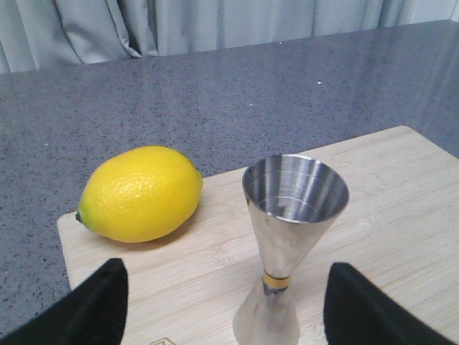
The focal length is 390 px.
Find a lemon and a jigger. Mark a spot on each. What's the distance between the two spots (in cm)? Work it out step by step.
Lemon: pixel (140, 193), depth ≈ 25.8 cm
Jigger: pixel (288, 247), depth ≈ 17.4 cm
Offset across the image ≈ 8.7 cm
Depth offset = 25.8 − 17.4 = 8.4 cm
Total distance = √(offset across the image² + depth offset²) = √(8.7² + 8.4²) = 12.1 cm
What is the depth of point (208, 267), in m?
0.28
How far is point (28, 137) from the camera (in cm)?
42.6
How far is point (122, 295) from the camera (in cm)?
10.8
